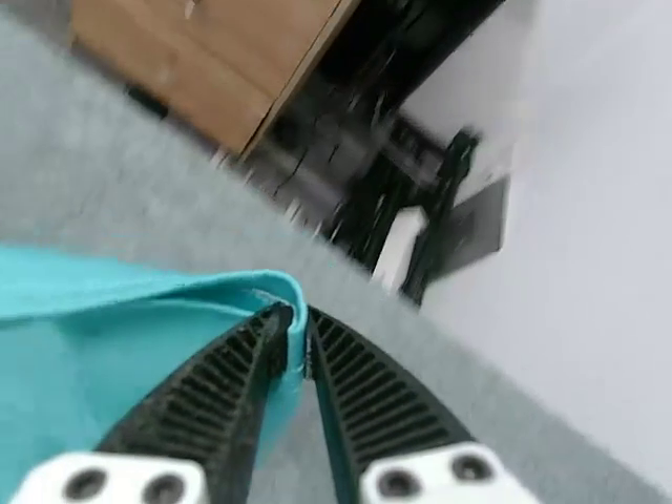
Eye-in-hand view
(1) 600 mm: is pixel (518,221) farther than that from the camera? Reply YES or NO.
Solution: YES
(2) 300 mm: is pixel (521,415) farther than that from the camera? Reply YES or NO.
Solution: YES
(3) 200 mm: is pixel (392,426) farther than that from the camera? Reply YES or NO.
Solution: NO
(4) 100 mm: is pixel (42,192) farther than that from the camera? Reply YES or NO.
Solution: YES
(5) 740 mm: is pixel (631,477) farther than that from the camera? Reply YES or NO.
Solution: NO
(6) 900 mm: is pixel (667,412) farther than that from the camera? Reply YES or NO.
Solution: NO
